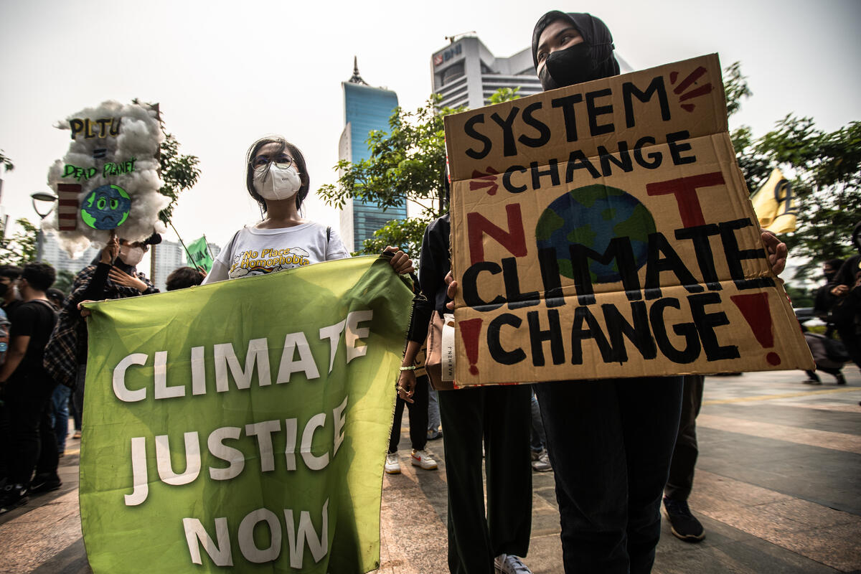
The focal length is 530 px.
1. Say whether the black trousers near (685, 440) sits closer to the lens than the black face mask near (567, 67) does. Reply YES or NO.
NO
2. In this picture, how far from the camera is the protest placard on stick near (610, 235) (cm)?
117.7
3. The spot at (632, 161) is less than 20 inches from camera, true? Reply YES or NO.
NO
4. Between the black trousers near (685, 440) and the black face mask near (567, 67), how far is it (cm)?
132.6
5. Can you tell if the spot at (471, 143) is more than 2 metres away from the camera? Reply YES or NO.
NO
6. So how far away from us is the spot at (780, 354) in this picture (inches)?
41.4
